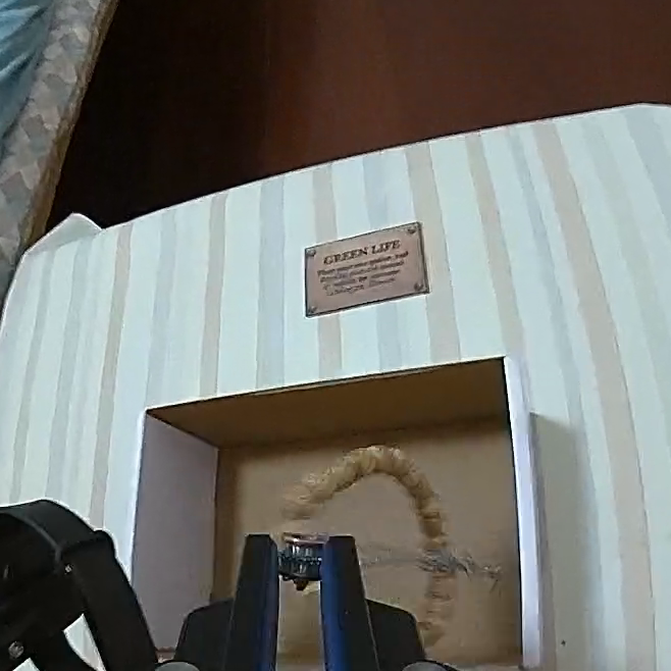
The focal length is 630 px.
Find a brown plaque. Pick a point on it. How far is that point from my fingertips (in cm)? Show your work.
Where the fingertips would meet: pixel (304, 566), depth ≈ 12.9 cm
Brown plaque: pixel (366, 268), depth ≈ 36.4 cm
Ahead = object depth - fingertip depth = 36.4 - 12.9 = 23.5 cm
Right of the fingertips ≈ 3.9 cm
Down from the fingertips ≈ -10.9 cm
Total distance = √(ahead² + right² + down²) = √(23.5² + 3.9² + (-10.9)²) = 26.2 cm
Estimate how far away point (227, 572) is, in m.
0.331
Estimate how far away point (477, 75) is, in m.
0.944
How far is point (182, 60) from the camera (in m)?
1.306
